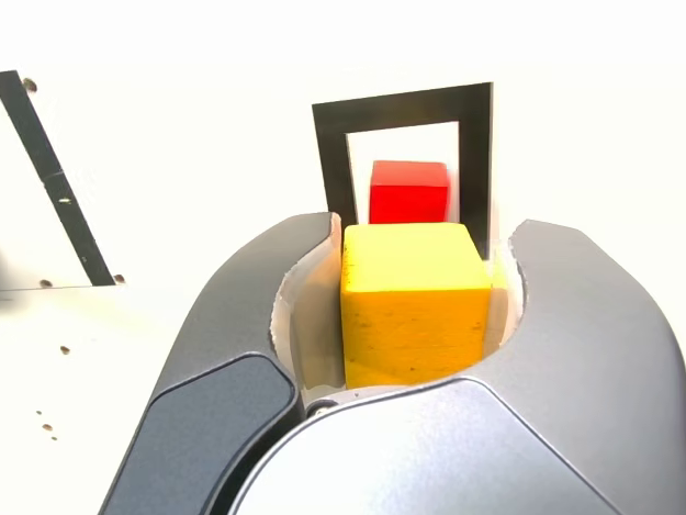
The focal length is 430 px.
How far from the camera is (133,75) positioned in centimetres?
24.2

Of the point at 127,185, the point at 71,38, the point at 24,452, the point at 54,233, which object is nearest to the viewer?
the point at 71,38

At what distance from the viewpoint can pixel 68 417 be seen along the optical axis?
40.2 centimetres

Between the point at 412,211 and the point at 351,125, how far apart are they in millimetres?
63

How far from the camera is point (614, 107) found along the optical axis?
222 millimetres

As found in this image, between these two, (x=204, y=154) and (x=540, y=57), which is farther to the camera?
(x=204, y=154)

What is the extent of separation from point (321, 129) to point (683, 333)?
26.7cm

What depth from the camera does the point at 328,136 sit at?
0.246 metres

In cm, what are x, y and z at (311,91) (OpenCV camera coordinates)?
(-1.8, -9.1, 23.6)

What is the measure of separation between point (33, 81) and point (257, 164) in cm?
14.1

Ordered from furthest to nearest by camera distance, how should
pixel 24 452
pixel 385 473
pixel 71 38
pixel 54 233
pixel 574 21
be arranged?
1. pixel 24 452
2. pixel 54 233
3. pixel 71 38
4. pixel 574 21
5. pixel 385 473

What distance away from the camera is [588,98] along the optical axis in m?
0.222

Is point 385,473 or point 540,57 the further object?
point 540,57

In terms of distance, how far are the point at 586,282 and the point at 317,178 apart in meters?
0.198

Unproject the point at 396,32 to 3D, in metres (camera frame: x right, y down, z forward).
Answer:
(0.027, -0.115, 0.218)

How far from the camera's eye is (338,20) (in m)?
0.218

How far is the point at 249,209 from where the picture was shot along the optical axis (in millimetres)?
274

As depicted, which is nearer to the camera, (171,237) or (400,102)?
(400,102)

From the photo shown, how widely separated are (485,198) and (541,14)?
9.6 cm

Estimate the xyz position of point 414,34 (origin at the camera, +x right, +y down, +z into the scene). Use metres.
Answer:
(0.036, -0.113, 0.217)

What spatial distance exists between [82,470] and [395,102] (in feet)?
1.570

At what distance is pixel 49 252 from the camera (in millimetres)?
309

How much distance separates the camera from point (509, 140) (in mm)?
236
